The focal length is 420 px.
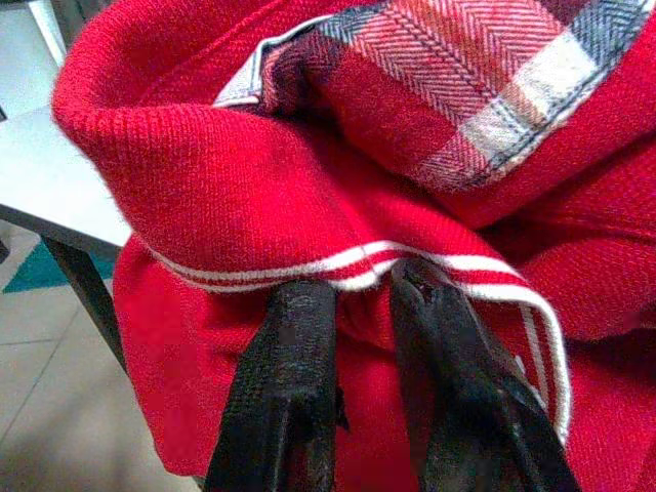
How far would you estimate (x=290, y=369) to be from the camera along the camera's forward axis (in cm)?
6.3

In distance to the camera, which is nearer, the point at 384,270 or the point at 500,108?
the point at 500,108

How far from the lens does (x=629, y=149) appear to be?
0.072 meters

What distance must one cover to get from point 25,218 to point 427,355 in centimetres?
29.9

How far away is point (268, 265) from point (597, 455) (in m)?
0.086

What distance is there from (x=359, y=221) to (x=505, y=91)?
4.0 centimetres

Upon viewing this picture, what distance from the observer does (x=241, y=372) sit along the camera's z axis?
66 mm

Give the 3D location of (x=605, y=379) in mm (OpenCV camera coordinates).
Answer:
(65, 32, 100)

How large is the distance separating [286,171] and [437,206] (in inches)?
1.26

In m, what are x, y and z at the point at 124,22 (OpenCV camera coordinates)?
(-0.039, -0.042, 0.077)

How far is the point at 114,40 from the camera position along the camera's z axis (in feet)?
0.250

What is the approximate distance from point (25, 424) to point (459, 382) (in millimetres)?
1128

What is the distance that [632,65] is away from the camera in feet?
0.210

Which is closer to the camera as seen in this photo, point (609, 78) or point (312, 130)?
point (609, 78)

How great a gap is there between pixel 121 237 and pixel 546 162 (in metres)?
0.223

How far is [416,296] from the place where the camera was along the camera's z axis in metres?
0.079

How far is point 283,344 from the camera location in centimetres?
6.7

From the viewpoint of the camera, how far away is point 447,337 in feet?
0.219

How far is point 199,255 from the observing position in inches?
3.02

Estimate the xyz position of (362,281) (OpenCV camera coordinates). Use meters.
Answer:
(0.006, 0.008, 0.090)
